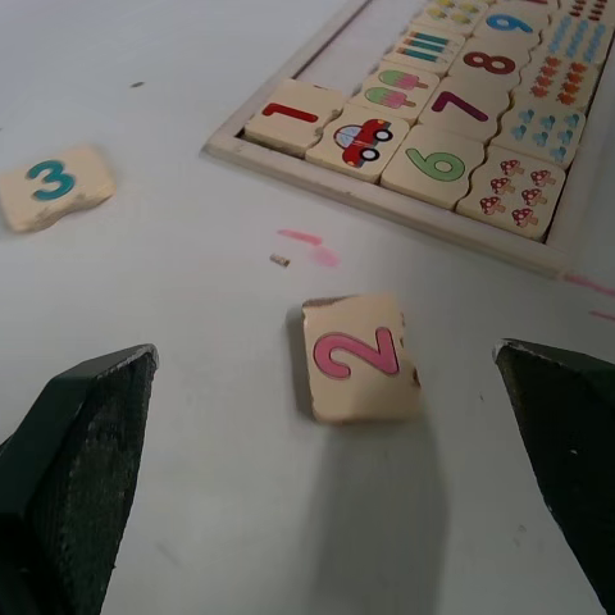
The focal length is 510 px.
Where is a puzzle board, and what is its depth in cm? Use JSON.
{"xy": [546, 31], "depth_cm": 22.9}
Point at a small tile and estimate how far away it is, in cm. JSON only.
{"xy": [287, 124], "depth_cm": 18.8}
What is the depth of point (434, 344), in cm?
13.9
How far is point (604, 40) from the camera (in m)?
0.226
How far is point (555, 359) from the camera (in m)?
0.084
